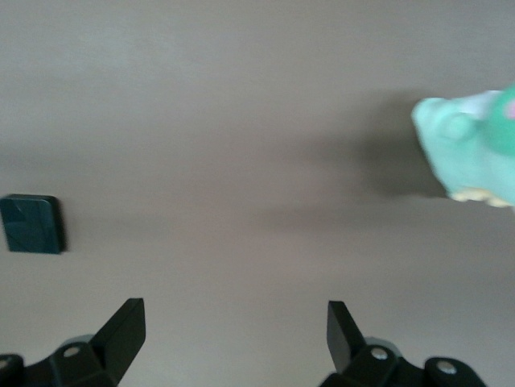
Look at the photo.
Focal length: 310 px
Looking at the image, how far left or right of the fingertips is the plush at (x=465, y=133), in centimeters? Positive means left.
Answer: -20.5
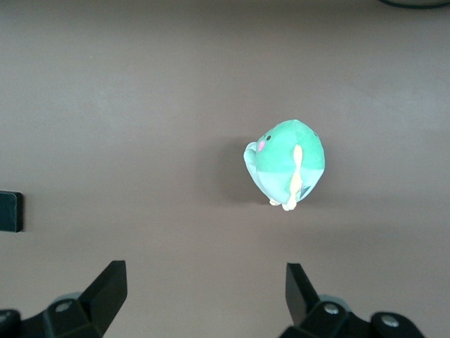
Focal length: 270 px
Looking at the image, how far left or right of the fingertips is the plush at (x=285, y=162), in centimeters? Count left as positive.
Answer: -9.5
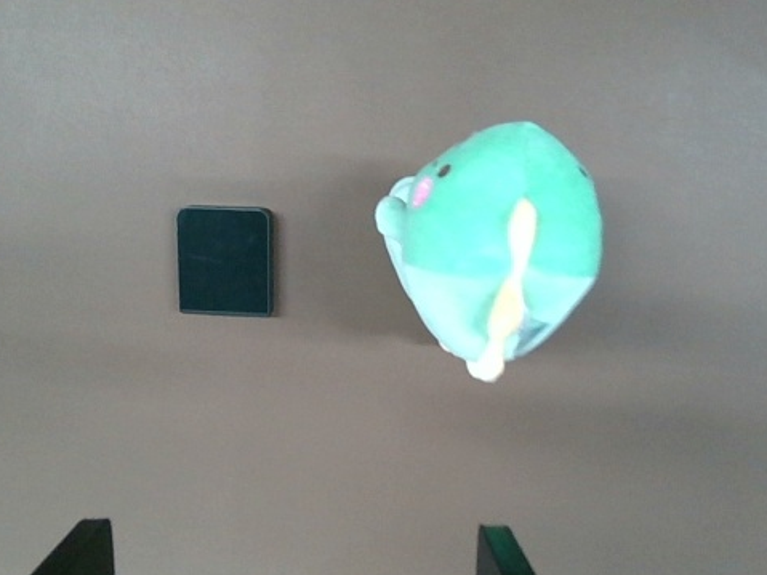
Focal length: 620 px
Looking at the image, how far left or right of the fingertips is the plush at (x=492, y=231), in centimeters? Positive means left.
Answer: -8.4
